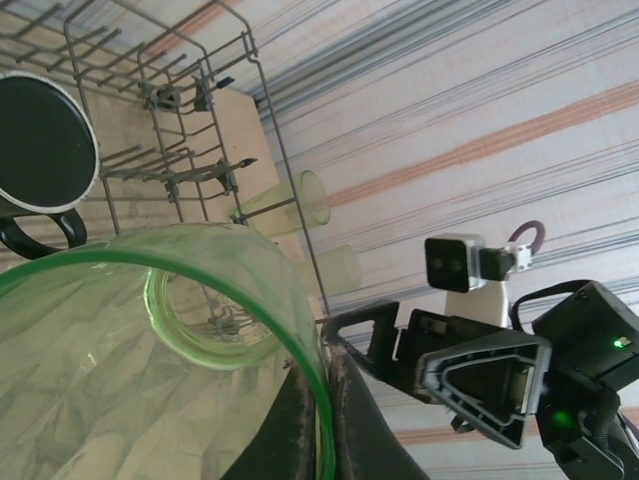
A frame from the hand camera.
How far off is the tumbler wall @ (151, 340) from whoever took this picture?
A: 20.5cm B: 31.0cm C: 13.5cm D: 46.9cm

C

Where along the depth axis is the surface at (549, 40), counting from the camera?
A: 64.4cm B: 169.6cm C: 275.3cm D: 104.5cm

A

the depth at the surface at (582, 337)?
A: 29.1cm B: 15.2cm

A

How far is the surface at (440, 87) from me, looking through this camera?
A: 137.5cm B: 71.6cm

B

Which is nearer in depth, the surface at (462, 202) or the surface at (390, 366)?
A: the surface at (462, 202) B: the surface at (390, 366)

B

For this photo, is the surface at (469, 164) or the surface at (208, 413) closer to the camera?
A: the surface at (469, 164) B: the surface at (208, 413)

B

